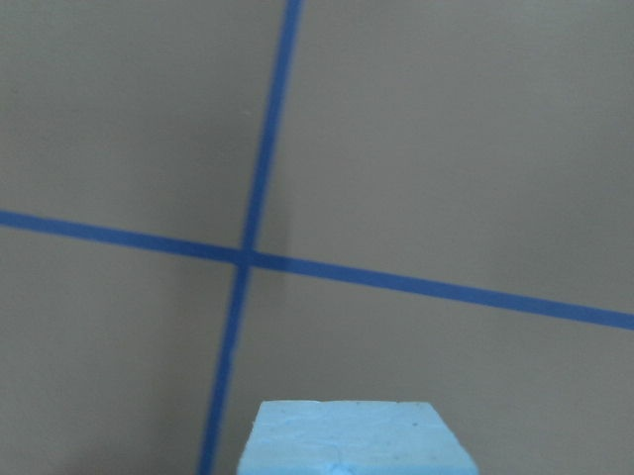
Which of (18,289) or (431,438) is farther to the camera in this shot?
(18,289)

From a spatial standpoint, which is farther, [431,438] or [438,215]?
[438,215]

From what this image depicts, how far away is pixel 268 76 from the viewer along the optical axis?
26.3 centimetres

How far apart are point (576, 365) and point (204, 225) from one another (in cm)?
23.2

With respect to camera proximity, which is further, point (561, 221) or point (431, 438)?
point (561, 221)

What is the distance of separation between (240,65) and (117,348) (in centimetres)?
18.0

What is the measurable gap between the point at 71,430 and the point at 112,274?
9.8 centimetres

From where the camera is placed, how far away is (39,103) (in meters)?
0.265

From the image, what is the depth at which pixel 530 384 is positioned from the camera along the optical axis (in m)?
0.270

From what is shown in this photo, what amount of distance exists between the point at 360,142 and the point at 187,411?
0.187m

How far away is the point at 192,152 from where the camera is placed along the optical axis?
0.871 ft

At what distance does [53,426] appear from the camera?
27.4 cm

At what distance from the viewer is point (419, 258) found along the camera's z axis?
0.268m

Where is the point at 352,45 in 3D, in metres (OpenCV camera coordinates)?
(0.020, -0.111, 0.262)

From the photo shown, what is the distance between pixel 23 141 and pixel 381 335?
23.8 cm

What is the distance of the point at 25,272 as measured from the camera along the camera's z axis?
0.270 metres

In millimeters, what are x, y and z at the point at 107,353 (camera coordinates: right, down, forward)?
(-124, 68, 272)

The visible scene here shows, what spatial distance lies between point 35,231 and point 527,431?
31.3cm

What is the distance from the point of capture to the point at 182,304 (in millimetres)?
269

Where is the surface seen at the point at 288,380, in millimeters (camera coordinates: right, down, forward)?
(-17, 83, 271)

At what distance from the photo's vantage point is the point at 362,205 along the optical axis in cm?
26.6
